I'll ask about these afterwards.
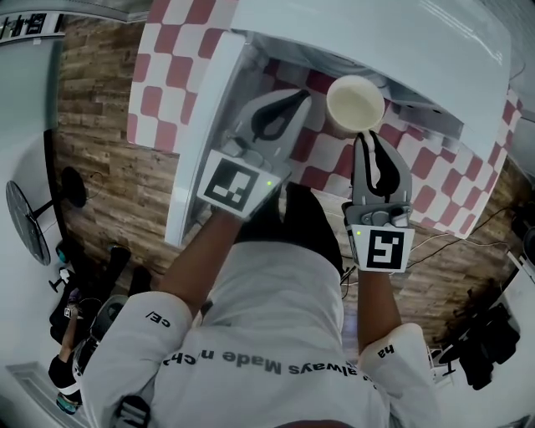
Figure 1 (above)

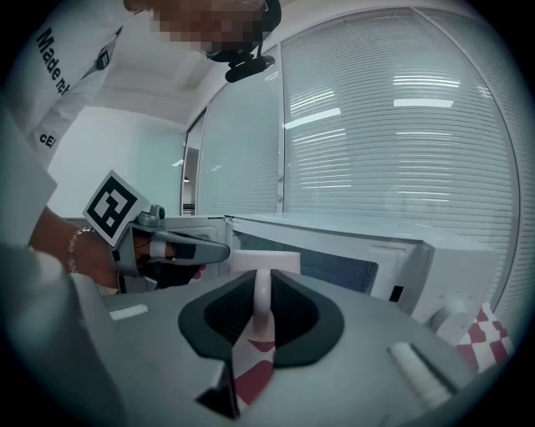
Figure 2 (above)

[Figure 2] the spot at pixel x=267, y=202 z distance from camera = 0.658 m.
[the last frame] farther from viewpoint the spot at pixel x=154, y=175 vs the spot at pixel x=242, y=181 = The spot at pixel x=154, y=175.
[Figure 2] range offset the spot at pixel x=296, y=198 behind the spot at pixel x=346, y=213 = 0.128 m.
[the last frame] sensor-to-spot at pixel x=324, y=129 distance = 0.449 m.
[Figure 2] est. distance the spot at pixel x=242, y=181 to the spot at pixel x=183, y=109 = 2.728 m.
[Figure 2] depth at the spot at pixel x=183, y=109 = 1.899 m.
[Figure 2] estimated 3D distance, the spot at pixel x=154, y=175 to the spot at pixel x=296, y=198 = 2.565 m.
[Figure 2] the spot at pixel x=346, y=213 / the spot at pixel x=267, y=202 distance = 0.380 m.
